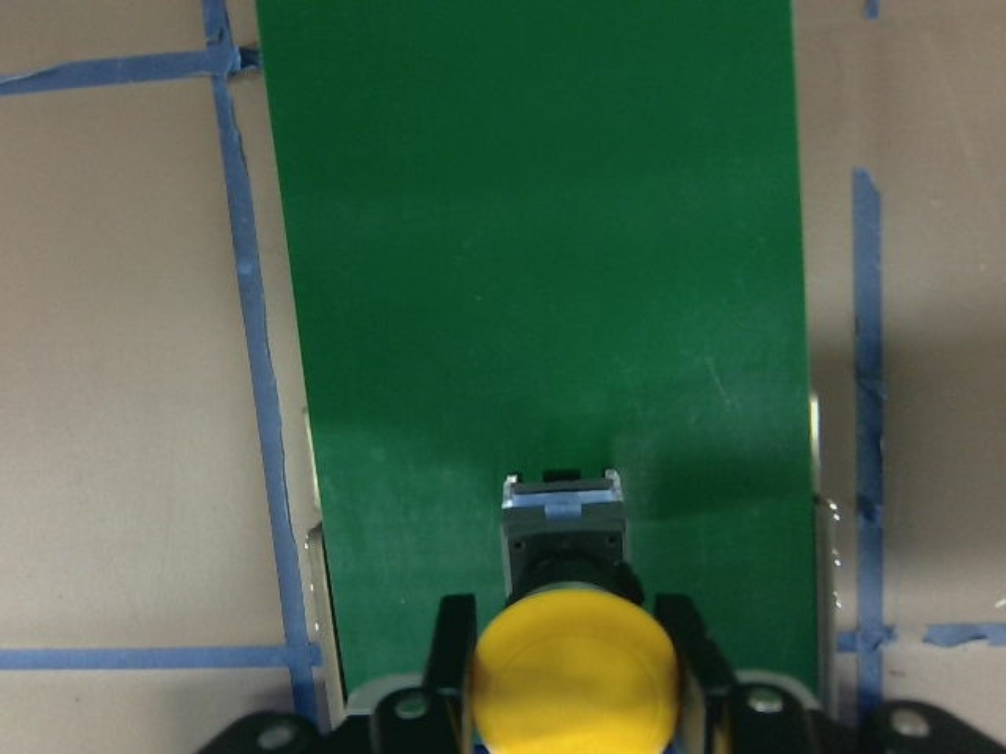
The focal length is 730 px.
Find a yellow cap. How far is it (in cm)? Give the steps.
Pixel: (574, 674)
Endpoints: (473, 671), (676, 671)
Span in the image = 676 − 473 = 203 px
Real span ≈ 3.8 cm
Distance = focal length × real span / span in the image = 730 × 3.8 / 203 = 13.7 cm
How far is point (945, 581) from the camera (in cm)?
29.1
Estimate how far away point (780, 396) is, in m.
0.211
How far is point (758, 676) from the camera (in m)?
0.128
